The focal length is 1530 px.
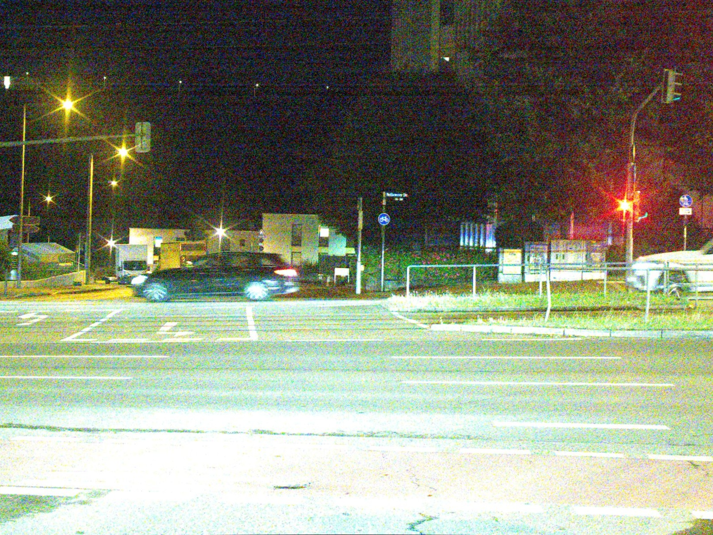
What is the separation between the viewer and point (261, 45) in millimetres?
30962

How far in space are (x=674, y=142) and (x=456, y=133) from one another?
993cm

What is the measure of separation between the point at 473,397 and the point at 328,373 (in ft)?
9.21

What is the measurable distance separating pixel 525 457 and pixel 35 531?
4.37 m

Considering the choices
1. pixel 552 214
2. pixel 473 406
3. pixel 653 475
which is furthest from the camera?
pixel 552 214

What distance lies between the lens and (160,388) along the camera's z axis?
1602cm

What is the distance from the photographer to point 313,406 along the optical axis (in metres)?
14.7

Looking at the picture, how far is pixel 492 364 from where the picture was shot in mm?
19521

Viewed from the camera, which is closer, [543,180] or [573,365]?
[573,365]

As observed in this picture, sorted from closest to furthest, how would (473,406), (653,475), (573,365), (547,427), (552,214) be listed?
1. (653,475)
2. (547,427)
3. (473,406)
4. (573,365)
5. (552,214)

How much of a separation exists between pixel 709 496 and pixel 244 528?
329 cm

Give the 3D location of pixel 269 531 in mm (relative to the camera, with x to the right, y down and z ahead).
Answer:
(-477, 1433, 8341)

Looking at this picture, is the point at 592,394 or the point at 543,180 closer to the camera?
the point at 592,394

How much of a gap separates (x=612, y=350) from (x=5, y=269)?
47.4 meters

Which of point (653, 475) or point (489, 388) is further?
point (489, 388)

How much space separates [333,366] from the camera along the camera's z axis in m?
19.0

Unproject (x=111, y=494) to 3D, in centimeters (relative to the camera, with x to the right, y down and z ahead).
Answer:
(-152, 140, 946)

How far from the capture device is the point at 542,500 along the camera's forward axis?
9.58 metres

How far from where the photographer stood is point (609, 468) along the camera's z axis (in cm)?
1102

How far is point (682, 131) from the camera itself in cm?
5481

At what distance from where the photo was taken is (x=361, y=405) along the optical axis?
15.0 meters

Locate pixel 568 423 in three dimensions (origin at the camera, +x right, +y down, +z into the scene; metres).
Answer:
(1.90, 1.39, 13.76)

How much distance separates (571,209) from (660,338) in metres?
28.3
